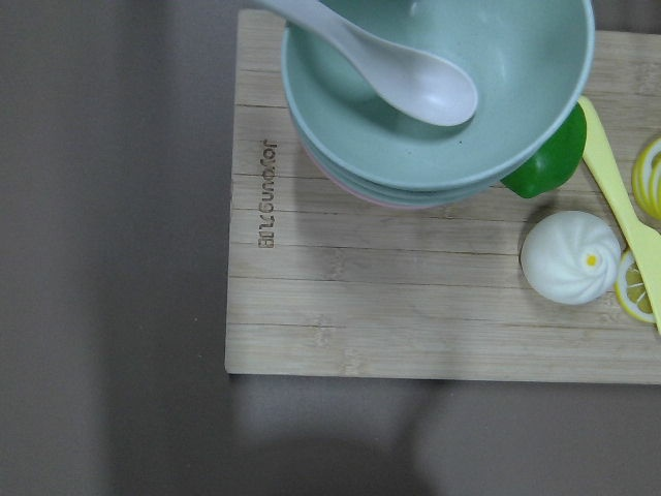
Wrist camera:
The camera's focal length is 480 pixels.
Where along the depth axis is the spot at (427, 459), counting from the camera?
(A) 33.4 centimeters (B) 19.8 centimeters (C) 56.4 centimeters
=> (A)
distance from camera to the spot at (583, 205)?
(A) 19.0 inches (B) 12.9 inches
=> (B)
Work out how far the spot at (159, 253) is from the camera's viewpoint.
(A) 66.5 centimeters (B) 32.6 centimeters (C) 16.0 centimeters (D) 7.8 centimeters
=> (B)
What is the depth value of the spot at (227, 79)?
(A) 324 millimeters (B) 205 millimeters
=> (A)
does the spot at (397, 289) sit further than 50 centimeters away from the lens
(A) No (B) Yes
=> (A)
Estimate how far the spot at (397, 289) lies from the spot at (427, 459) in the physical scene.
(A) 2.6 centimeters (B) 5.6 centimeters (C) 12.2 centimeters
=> (C)
